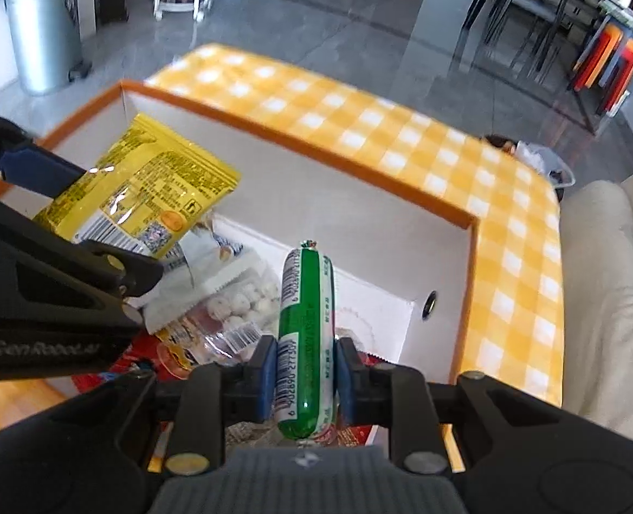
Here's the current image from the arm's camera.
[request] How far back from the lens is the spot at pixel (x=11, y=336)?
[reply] Depth: 5.9 cm.
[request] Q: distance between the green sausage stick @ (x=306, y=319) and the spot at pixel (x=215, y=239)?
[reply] roughly 15.7 cm
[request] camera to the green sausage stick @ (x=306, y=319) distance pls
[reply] I'd say 14.1 cm.
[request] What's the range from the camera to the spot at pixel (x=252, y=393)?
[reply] Maybe 9.4 cm.
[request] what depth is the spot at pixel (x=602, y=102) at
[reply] Close to 194.9 cm.
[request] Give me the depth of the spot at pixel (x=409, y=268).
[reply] 30.7 cm, roughly.
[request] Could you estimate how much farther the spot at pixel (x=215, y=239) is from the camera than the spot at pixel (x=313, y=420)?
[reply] 15.9 cm farther.
